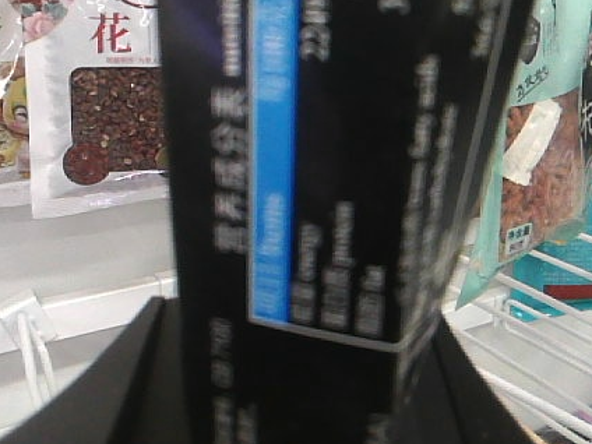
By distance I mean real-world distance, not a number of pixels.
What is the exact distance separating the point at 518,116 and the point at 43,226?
0.353 m

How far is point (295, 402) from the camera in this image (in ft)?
0.224

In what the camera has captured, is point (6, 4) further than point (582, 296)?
No

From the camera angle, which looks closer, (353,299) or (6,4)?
(353,299)

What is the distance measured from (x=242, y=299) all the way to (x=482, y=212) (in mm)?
268

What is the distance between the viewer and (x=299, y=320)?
63 millimetres

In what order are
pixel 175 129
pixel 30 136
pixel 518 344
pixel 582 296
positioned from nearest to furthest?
pixel 175 129 → pixel 30 136 → pixel 582 296 → pixel 518 344

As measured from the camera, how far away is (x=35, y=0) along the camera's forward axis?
1.225ft

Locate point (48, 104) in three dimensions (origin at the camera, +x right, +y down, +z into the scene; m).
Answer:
(-0.142, -0.068, 0.393)

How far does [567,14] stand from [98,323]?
1.273 feet

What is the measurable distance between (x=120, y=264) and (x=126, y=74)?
188 mm

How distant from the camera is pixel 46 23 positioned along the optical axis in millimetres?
379

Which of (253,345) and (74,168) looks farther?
(74,168)

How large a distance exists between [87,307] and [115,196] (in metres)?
0.126

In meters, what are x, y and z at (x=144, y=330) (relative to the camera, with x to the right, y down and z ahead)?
(-0.021, 0.015, 0.097)

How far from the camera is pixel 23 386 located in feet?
1.760

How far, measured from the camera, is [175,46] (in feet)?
0.185

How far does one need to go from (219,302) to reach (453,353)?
1.65 inches

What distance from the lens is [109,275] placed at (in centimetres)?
54.1

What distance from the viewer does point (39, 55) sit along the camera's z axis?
0.383m

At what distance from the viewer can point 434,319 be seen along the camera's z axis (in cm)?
7.4

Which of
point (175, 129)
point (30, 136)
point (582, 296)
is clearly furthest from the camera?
point (582, 296)

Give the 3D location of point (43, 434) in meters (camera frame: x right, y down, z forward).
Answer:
(-0.026, 0.021, 0.072)
